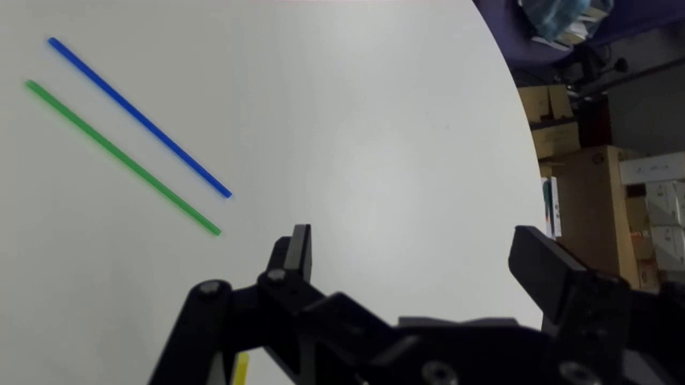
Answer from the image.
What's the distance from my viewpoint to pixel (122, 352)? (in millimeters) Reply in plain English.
Looks like 391 millimeters.
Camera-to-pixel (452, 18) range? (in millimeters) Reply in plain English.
I'd estimate 699 millimeters.
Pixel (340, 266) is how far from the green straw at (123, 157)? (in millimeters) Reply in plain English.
~307 millimeters
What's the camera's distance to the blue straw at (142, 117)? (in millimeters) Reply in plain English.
That's 425 millimeters.
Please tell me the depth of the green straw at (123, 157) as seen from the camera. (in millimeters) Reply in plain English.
412 millimeters or so.
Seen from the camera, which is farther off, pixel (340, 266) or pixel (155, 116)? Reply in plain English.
pixel (340, 266)
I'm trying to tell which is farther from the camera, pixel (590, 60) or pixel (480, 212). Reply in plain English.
Pixel (590, 60) is farther.
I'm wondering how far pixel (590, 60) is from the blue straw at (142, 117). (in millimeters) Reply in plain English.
The distance is about 2347 millimeters.
